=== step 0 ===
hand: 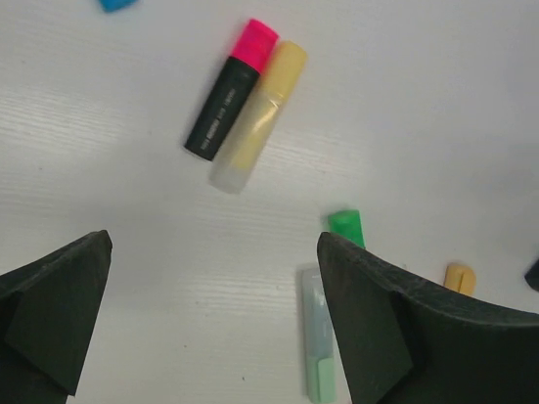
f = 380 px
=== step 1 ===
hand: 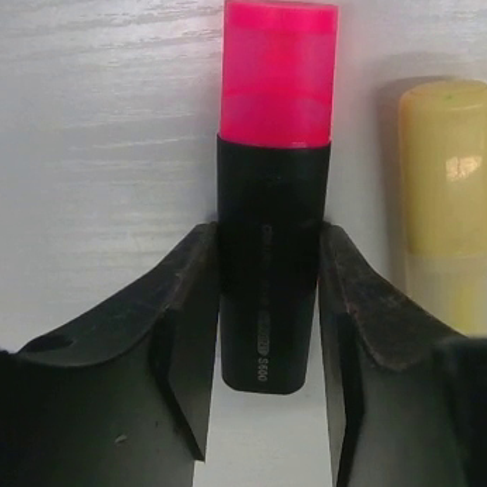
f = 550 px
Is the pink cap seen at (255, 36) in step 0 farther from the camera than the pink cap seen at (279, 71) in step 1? yes
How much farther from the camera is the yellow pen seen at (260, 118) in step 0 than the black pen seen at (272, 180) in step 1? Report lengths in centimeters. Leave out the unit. 15.0
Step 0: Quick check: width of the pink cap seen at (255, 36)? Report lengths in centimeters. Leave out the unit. 2.6
